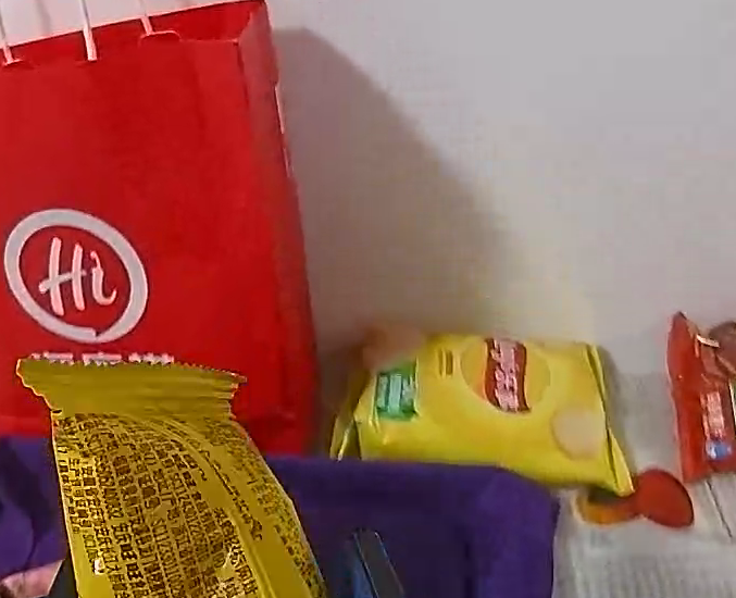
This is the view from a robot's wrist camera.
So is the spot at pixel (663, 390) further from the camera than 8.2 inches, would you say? Yes
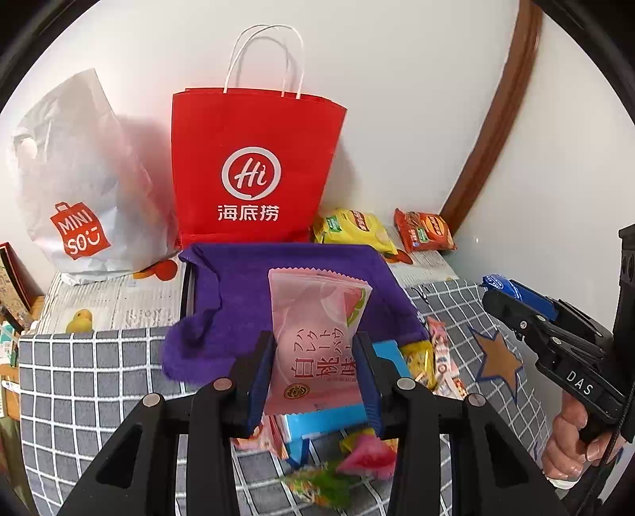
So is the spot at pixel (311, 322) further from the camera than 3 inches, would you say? Yes
